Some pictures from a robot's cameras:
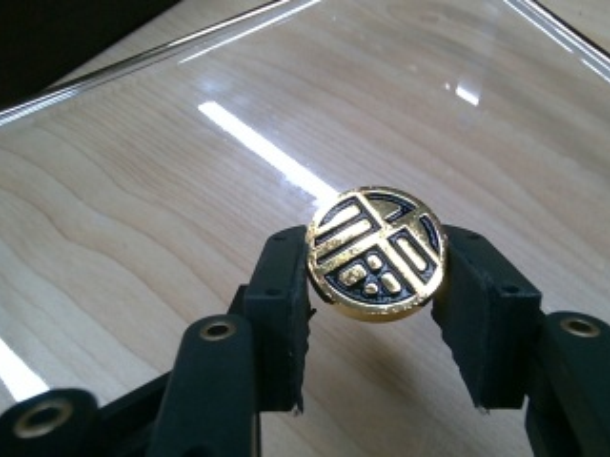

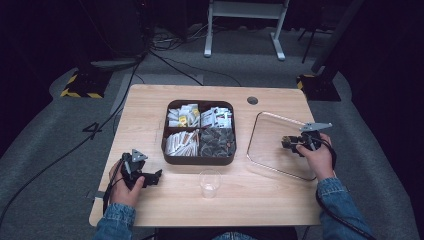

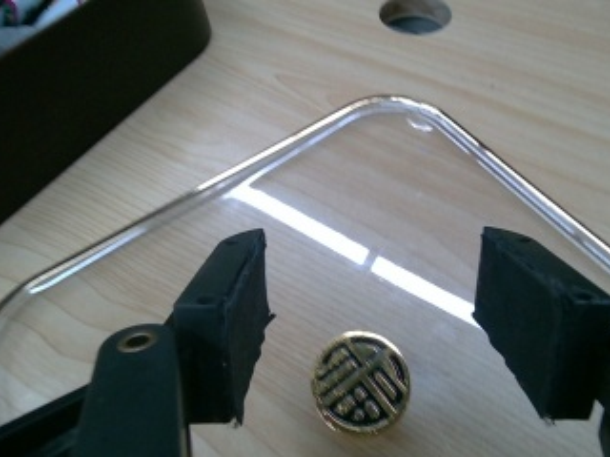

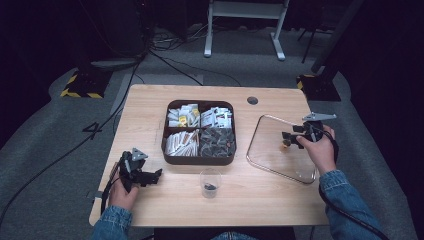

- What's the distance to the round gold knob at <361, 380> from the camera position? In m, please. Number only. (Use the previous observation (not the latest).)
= 0.138
